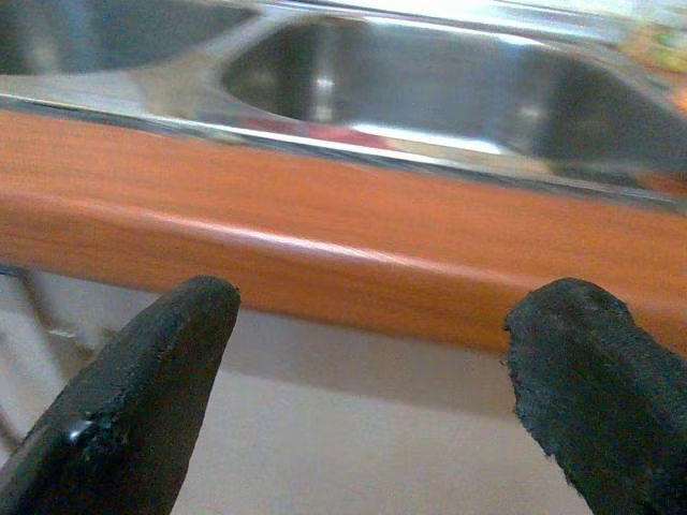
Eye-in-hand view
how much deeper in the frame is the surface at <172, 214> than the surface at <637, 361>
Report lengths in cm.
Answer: around 7.9 centimeters
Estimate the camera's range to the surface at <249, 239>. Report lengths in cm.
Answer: around 14.1 centimeters
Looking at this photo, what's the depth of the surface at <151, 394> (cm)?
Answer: around 6.4 centimeters
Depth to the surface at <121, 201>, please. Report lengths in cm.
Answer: around 14.8 centimeters
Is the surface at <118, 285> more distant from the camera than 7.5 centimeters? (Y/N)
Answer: Y
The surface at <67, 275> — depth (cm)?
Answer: around 16.0 centimeters
